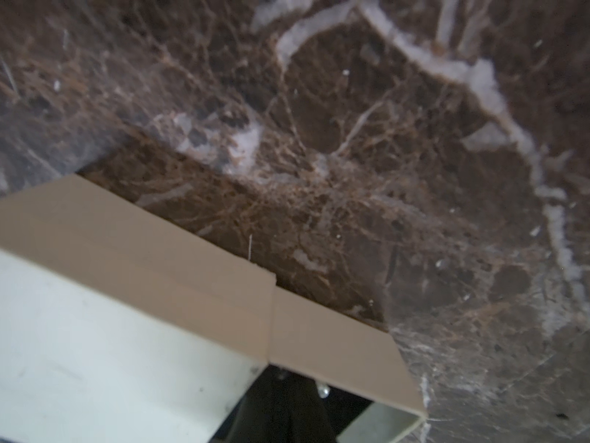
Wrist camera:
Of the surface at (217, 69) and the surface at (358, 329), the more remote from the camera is the surface at (358, 329).
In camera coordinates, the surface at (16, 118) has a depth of 7.3 cm.
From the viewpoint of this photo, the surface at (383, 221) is 9.2 cm away.
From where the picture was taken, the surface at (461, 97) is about 7.6 cm away.
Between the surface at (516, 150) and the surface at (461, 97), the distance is 2.6 cm.
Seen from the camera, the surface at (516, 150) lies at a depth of 8.3 cm.
